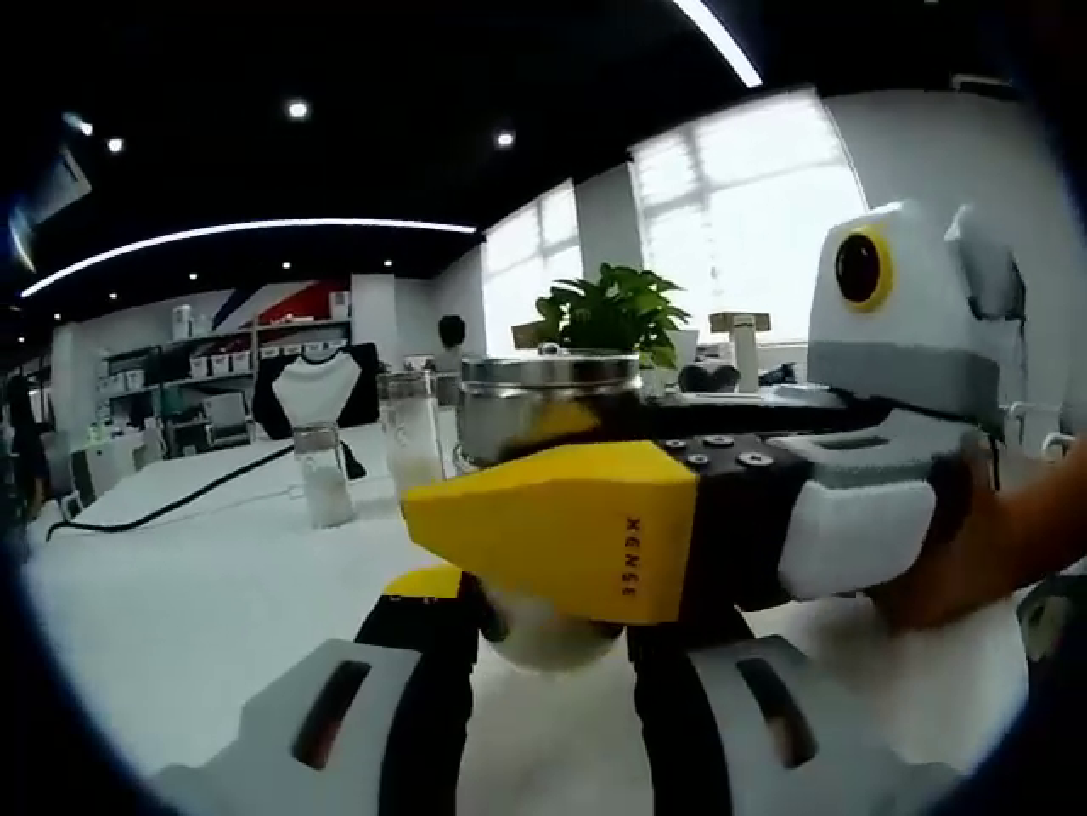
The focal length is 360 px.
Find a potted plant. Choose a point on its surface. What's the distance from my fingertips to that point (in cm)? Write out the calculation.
Where the fingertips would meet: pixel (547, 543), depth ≈ 12.4 cm
Potted plant: pixel (620, 313), depth ≈ 81.7 cm
Ahead = object depth - fingertip depth = 81.7 - 12.4 = 69.3 cm
Right of the fingertips ≈ 15.9 cm
Down from the fingertips ≈ -26.8 cm
Total distance = √(ahead² + right² + down²) = √(69.3² + 15.9² + (-26.8)²) = 76.0 cm
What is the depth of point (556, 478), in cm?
4.8
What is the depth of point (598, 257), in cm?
284.1
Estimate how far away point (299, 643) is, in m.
0.11
